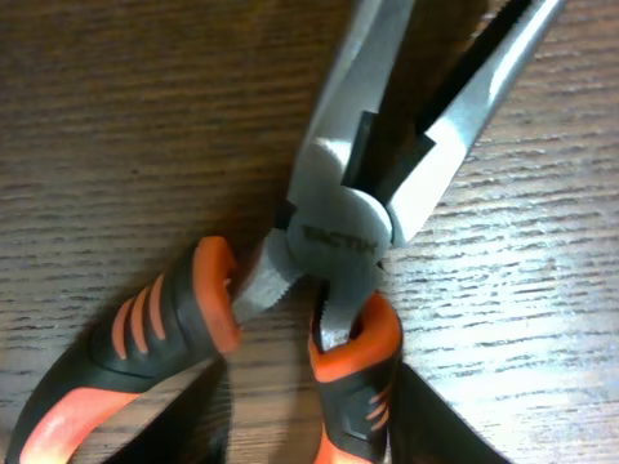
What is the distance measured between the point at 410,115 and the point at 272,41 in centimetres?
2.5

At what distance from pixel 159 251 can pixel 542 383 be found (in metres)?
0.092

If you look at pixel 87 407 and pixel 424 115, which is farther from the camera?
pixel 87 407

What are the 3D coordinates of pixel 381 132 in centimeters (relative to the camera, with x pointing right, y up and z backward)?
(1.2, 1.7, -6.9)

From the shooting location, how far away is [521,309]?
0.089 m

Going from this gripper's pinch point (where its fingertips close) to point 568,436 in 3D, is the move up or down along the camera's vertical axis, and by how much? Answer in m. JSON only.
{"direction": "down", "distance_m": 0.019}

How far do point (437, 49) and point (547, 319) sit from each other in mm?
62

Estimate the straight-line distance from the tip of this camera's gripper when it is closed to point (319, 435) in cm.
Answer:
2.1

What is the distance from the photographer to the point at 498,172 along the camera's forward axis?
0.074 metres

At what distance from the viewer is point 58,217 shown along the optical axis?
7.5 cm

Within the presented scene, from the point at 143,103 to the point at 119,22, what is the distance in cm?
1.2

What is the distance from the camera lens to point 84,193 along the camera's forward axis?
73 mm

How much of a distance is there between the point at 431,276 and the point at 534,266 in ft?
0.068

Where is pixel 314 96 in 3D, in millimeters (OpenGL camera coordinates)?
(1, 21, -66)

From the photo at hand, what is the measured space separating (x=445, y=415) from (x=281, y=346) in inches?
1.47

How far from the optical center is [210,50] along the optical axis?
6.3 centimetres

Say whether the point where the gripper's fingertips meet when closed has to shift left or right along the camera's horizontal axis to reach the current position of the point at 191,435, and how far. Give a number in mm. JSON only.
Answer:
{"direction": "left", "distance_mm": 18}

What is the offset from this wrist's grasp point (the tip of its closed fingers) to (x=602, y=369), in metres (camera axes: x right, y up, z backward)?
(0.070, 0.002, -0.003)

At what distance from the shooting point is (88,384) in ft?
0.279

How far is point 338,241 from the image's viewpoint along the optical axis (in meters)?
0.067

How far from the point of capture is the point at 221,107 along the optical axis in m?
0.067

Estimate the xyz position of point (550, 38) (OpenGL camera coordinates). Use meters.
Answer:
(0.037, 0.030, -0.064)

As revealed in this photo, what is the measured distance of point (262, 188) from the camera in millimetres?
74

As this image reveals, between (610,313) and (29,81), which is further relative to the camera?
(610,313)
